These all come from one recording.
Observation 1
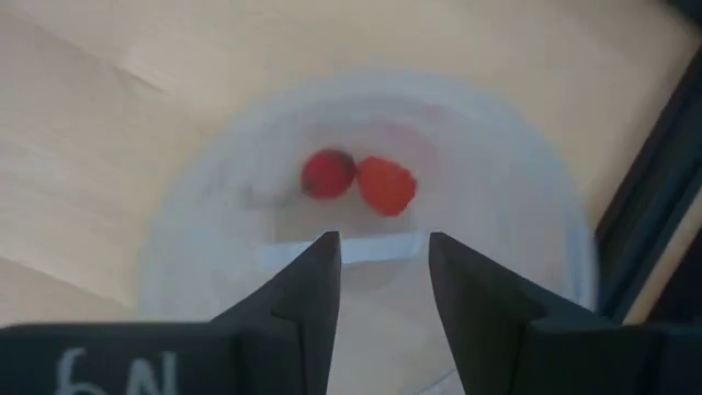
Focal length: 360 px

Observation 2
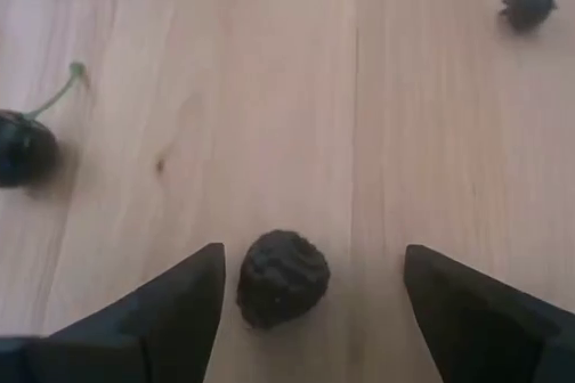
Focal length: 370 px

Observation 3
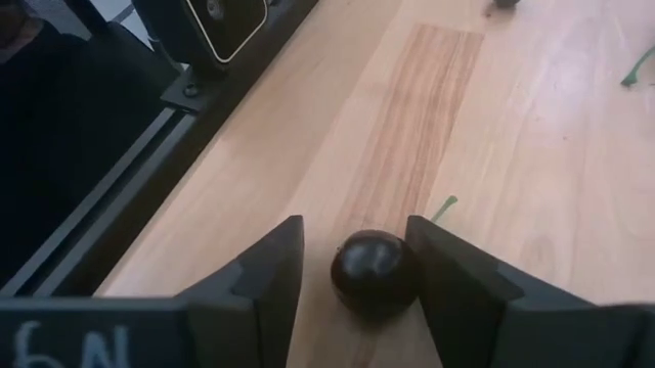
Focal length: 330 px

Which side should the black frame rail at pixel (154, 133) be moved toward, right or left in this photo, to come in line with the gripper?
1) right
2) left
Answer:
1)
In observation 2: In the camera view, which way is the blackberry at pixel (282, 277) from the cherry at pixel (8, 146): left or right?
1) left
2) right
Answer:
2)
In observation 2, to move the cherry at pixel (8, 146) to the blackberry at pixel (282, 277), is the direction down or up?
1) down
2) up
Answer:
1)
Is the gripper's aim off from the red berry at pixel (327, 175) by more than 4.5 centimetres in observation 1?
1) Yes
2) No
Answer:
2)
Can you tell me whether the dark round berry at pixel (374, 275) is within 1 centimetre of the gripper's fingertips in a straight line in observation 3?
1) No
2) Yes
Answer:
1)
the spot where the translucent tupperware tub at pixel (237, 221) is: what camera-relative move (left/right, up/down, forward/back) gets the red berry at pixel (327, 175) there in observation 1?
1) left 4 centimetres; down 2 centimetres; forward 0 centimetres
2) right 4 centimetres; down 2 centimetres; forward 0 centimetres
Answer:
1)
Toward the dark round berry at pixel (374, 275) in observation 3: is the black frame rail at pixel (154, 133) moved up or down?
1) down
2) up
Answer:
1)
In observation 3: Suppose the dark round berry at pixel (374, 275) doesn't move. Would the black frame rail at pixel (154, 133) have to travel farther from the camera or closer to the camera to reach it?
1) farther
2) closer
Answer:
2)
